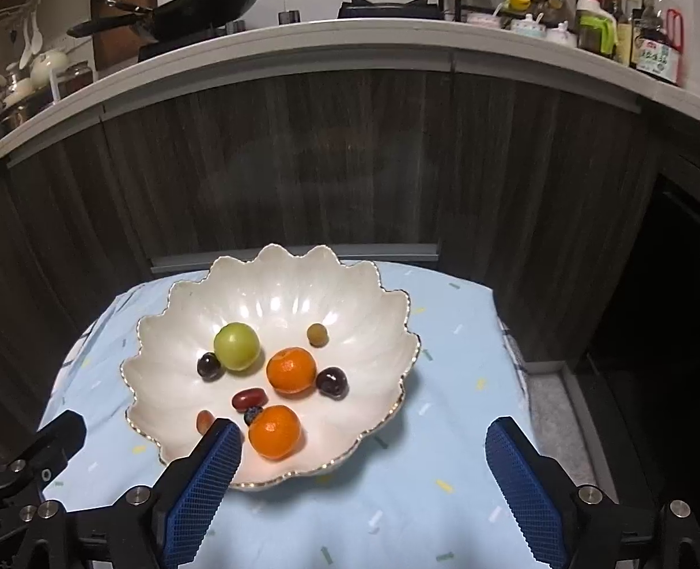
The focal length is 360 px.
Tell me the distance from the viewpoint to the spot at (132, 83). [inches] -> About 16.8 inches.
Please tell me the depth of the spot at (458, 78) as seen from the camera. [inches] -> About 17.7 inches.
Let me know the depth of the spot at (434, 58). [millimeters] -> About 433 millimeters.
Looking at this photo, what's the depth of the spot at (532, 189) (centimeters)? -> About 54.9 centimeters.
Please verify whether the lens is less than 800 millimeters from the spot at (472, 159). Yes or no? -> Yes.
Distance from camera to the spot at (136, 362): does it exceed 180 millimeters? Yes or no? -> Yes.
